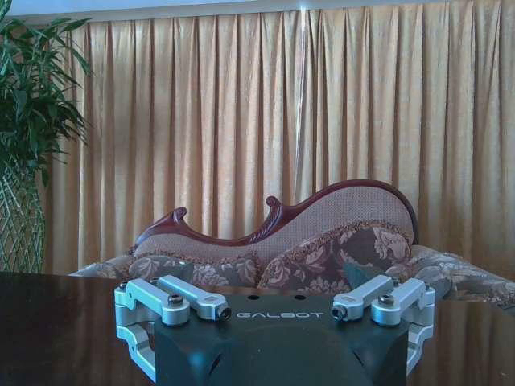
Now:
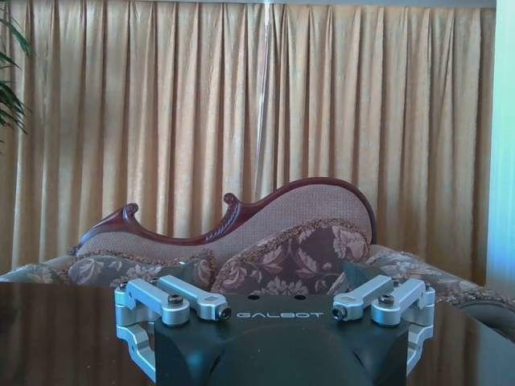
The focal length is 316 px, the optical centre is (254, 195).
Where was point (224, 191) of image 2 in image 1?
[266, 194]
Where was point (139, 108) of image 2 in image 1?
[184, 118]
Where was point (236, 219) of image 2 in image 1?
[279, 220]
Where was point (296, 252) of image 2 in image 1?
[338, 252]
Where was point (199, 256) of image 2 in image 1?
[244, 256]
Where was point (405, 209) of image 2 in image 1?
[449, 209]
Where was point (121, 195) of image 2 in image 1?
[171, 199]
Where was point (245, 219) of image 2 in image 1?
[286, 220]
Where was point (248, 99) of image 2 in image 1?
[286, 104]
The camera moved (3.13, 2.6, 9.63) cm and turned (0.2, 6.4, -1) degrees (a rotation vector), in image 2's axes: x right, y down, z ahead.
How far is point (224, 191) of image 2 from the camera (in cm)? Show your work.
Match in image 1: (266, 194)
Lens distortion: small
With the camera's turn undone = (266, 194) rotated by (-0.2, -6.4, 1) degrees = (231, 195)
Disparity in x = 231 - 224 = 7 px, too small to triangulate
Depth: about 225.8 cm
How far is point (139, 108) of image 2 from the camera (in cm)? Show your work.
Match in image 1: (184, 118)
Lens distortion: small
With the camera's turn undone = (184, 118) rotated by (-0.2, -6.4, 1) degrees = (147, 115)
Disparity in x = 147 - 139 = 8 px, too small to triangulate
Depth: about 227.8 cm
